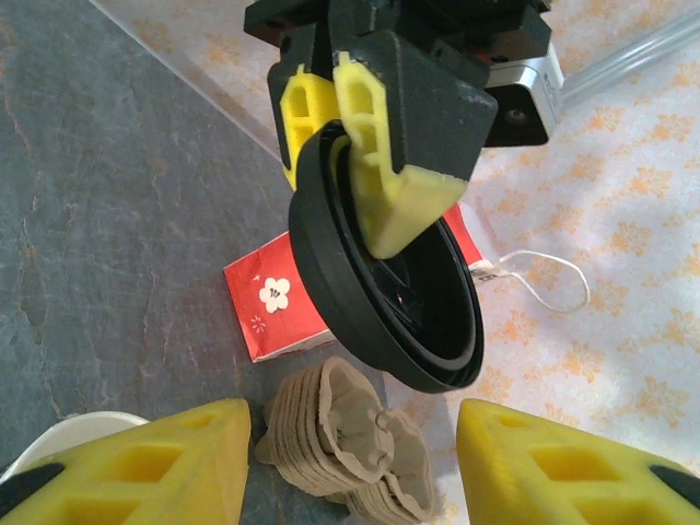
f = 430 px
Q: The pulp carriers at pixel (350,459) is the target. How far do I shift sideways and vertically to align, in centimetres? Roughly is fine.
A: Left: 0 cm, down: 24 cm.
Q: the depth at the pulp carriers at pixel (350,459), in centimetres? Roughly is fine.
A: 36 cm.
